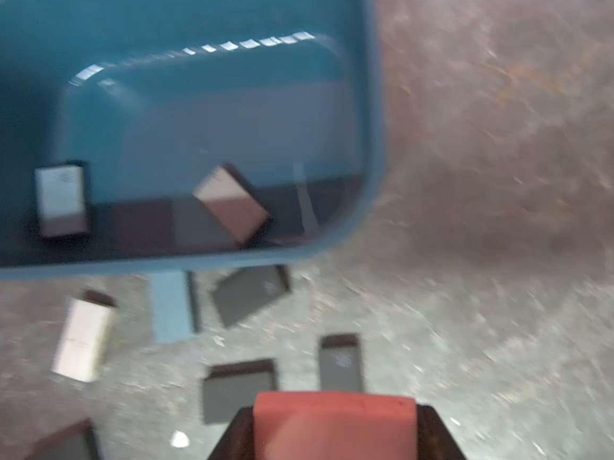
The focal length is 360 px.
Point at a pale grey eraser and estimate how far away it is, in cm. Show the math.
Pixel: (60, 180)
Edges: (58, 166), (64, 235)
Size in the image = √((64 − 58)² + (235 − 166)²) = 69 px
Actual size ≈ 4.5 cm
Depth = focal length × actual size / size in the image = 360 × 4.5 / 69 = 23.5 cm
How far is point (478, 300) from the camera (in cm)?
20.9
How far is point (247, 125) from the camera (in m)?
0.241
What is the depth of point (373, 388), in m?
0.209
